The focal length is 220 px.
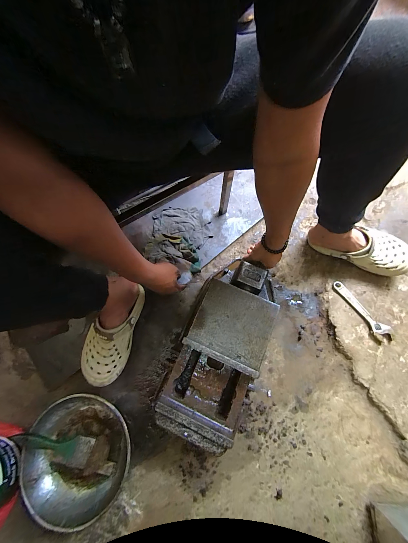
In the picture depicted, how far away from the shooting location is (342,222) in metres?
0.519

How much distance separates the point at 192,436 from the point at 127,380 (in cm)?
23.5

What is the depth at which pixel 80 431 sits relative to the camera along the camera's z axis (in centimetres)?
56.5

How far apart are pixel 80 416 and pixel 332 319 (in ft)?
2.432

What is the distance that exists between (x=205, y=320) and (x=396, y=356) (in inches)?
20.68

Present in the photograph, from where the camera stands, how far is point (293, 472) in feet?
1.755

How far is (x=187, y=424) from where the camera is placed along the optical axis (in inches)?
17.99

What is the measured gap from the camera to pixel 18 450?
544 millimetres

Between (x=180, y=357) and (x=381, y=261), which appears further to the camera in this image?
(x=381, y=261)

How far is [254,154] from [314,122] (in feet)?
0.263

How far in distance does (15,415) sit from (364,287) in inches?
41.82

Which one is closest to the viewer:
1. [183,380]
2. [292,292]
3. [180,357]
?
[180,357]

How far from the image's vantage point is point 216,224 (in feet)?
2.304

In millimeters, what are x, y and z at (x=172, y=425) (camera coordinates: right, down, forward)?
(-67, 327, 459)

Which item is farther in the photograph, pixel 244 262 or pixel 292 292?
pixel 292 292

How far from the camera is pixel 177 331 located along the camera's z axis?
622 mm

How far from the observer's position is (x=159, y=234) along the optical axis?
687mm

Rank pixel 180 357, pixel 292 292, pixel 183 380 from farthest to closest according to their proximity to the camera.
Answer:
pixel 292 292 > pixel 183 380 > pixel 180 357

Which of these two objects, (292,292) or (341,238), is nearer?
(341,238)

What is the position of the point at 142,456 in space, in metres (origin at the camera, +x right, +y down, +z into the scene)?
(-0.157, 0.471, 0.549)

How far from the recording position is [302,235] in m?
0.698

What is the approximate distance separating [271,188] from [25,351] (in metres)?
0.787

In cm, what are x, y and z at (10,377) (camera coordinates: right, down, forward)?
(-55.5, 30.5, 61.6)
